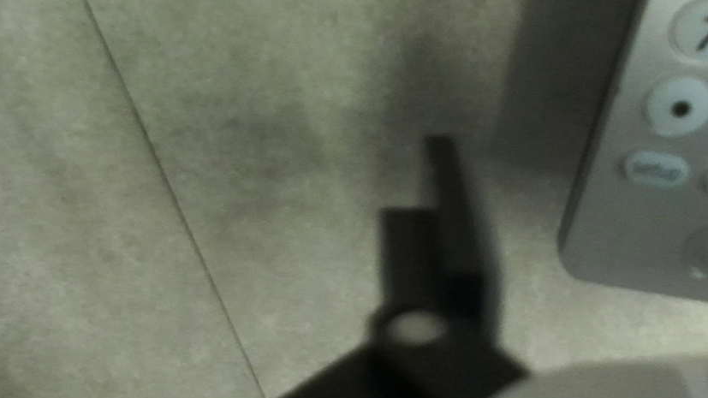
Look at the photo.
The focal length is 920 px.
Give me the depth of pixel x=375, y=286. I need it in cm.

The distance between the lens and pixel x=375, y=286 is 19.5 cm.

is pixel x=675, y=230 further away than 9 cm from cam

yep

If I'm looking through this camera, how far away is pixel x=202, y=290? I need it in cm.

Along the camera's viewing axis, pixel x=202, y=290 is 19.9 cm out.

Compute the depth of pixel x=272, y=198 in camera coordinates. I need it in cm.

In camera coordinates, pixel x=272, y=198 has a depth of 18.3 cm.

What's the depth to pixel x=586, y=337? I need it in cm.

The picture puts pixel x=586, y=337 at a depth of 19.9 cm.

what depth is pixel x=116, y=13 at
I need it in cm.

The camera is separated from pixel x=116, y=13 by 16.0 cm.

